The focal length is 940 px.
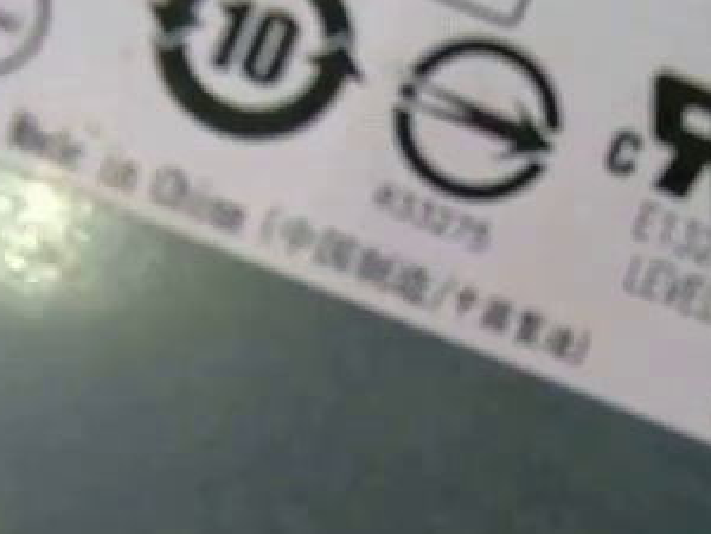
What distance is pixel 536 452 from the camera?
0.106 ft

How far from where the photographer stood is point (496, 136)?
3.4cm

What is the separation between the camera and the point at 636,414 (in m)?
0.03

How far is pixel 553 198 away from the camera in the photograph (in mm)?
34

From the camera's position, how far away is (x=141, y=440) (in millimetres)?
32

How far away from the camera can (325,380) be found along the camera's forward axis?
0.108 ft

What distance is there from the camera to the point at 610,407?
33mm

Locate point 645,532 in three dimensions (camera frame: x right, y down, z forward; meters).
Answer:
(0.010, 0.009, 0.032)

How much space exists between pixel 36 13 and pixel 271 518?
2.0 centimetres

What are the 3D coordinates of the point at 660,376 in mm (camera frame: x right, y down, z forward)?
(11, 4, 33)

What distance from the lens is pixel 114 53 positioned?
3.5 cm

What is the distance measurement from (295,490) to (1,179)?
1.5 cm

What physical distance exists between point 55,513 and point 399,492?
1.2 centimetres

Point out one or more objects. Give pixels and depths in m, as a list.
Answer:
- labelled grey metal box [375,520]: 0.032 m
